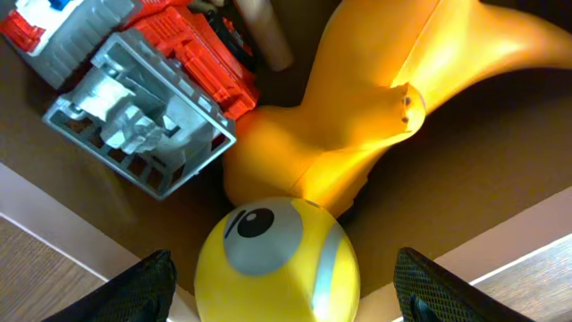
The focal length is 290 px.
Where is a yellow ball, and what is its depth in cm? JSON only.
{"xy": [279, 273], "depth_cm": 8.7}
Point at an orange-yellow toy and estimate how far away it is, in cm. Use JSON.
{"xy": [407, 50], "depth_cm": 9.6}
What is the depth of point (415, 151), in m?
0.157
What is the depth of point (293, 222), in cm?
9.5
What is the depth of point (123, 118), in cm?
8.5
